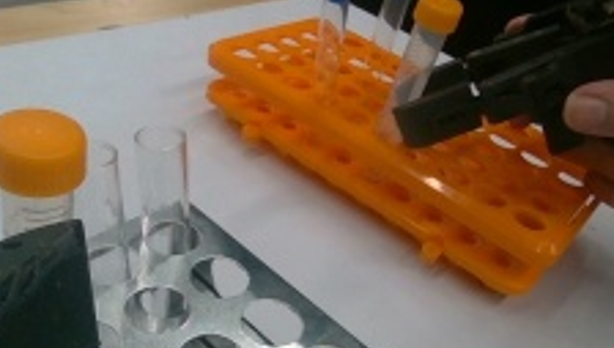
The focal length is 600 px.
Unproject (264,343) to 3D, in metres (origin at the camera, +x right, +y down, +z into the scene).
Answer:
(-0.012, 0.050, 0.172)

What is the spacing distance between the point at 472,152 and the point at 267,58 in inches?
5.64

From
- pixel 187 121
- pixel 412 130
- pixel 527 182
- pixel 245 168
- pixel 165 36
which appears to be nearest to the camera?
pixel 412 130

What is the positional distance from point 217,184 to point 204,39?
0.198 m

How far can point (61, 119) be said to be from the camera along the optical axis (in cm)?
14.3

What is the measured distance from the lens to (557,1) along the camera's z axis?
109.2 centimetres

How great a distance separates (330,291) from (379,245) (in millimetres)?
51

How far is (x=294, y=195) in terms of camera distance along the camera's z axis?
0.357 metres

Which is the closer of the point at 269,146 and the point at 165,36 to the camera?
the point at 269,146

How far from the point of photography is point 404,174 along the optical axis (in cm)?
31.8

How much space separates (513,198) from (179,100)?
0.765ft

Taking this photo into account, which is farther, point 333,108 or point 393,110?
point 333,108

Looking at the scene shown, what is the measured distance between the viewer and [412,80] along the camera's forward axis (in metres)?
0.304

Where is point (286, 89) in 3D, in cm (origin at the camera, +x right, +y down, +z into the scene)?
(-1.2, -4.9, 36.0)

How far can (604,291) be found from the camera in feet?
1.127

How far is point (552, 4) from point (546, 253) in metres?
0.947

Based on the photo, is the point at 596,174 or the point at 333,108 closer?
the point at 596,174

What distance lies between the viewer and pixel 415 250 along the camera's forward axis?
1.109ft

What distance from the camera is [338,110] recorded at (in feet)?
1.155

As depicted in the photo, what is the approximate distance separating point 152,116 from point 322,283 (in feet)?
0.560

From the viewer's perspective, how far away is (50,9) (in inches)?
21.27

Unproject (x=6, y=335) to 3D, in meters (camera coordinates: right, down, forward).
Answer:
(-0.034, 0.019, 0.067)

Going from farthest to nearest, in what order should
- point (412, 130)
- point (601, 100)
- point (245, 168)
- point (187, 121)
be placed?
point (187, 121), point (245, 168), point (412, 130), point (601, 100)
